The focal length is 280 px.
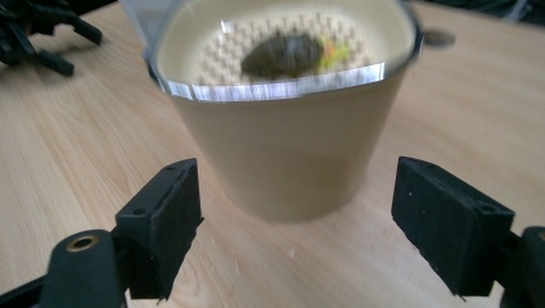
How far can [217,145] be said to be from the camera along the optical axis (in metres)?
0.159

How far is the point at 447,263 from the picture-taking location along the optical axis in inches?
2.88

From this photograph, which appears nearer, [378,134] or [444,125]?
[378,134]

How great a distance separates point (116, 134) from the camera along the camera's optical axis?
1.009 ft

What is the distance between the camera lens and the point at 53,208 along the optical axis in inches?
9.92

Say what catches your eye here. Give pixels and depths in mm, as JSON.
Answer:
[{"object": "cup", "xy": [289, 148], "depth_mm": 151}]

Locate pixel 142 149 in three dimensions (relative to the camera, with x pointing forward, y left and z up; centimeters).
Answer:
(28.8, 13.4, 0.4)

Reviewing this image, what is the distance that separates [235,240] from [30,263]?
16.5cm

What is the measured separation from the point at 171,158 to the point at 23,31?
30.2cm

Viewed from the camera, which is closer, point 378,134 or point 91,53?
point 378,134

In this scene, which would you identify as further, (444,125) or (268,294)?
(444,125)

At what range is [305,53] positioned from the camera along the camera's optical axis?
0.183 metres

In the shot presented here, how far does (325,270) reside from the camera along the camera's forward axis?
0.194 metres

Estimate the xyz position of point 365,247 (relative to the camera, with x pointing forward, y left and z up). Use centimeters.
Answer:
(20.1, -6.8, -6.7)

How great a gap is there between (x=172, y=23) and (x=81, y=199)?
0.604 feet

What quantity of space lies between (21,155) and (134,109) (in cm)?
12.5

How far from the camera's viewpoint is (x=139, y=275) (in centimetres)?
6.8

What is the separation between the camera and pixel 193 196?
0.092 meters
